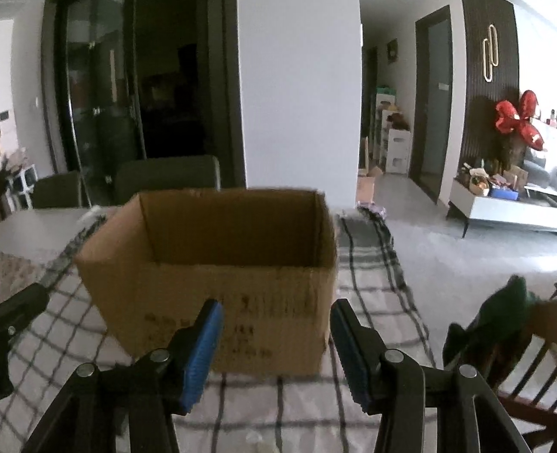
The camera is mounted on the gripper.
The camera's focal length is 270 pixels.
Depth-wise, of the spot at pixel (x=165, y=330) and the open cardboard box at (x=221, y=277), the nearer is the open cardboard box at (x=221, y=277).
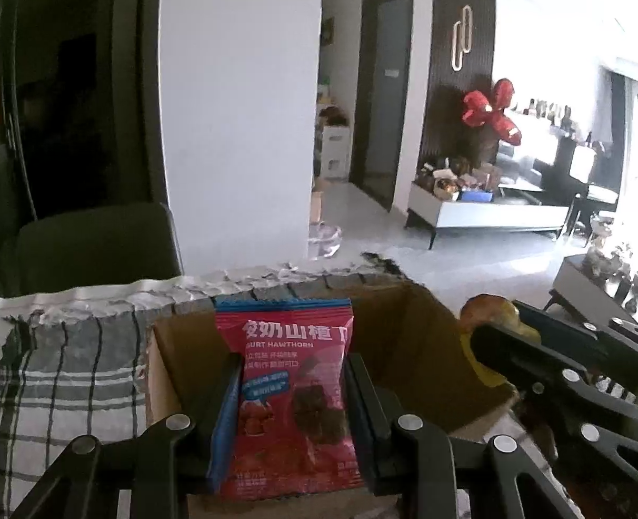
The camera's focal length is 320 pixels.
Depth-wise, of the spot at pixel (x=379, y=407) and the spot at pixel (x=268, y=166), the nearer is the spot at pixel (x=379, y=407).
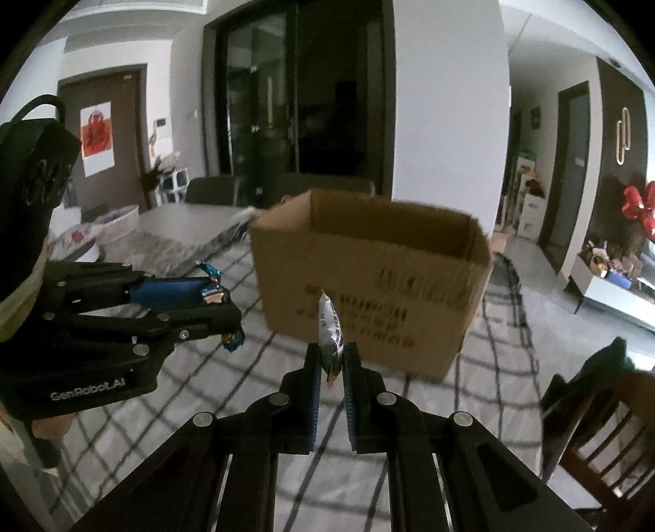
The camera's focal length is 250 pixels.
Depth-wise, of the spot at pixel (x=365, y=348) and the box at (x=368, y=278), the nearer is the box at (x=368, y=278).
